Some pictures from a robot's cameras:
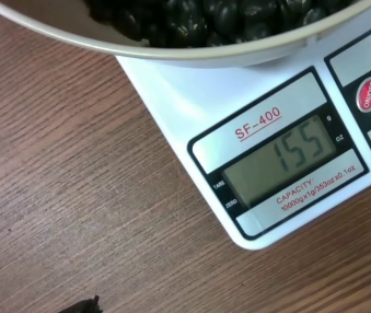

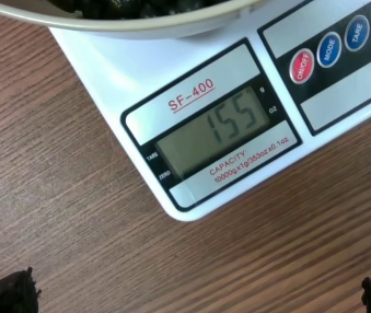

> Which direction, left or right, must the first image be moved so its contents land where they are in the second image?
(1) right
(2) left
2
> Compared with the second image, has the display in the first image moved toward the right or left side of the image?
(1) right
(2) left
1
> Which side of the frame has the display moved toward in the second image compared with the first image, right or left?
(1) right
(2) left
2
